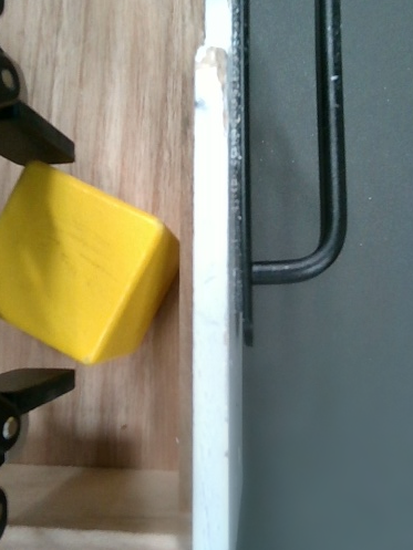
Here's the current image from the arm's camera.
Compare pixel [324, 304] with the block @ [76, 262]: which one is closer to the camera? the block @ [76, 262]
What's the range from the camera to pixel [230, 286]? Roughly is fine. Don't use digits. one hundred fourteen millimetres
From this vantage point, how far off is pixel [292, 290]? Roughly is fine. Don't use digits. two hundred seventy-six millimetres
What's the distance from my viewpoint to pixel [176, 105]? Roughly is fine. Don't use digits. one hundred eighty-one millimetres
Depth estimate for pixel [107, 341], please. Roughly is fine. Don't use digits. one hundred thirty millimetres
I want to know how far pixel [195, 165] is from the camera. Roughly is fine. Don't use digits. one hundred ten millimetres
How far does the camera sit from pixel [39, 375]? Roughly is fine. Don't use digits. one hundred thirty-seven millimetres
